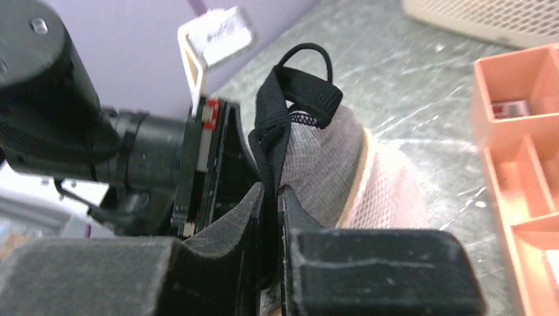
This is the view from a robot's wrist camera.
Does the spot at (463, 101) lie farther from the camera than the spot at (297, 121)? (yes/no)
Yes
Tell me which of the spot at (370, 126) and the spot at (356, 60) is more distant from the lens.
spot at (356, 60)
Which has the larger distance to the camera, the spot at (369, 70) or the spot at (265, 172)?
spot at (369, 70)
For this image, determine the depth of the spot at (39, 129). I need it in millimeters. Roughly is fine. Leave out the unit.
145
